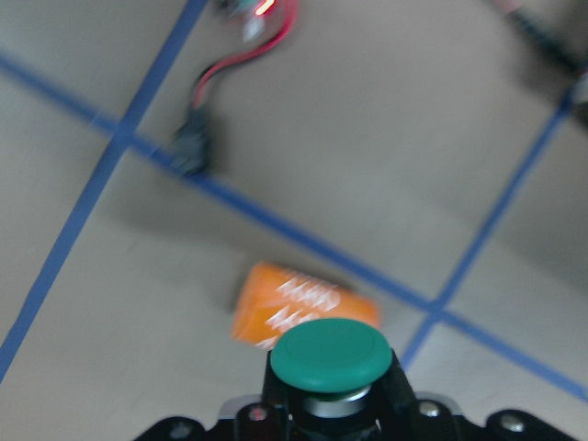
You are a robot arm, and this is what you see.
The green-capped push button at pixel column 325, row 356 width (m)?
0.038 meters
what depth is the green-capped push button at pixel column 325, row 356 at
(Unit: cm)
13.1 centimeters
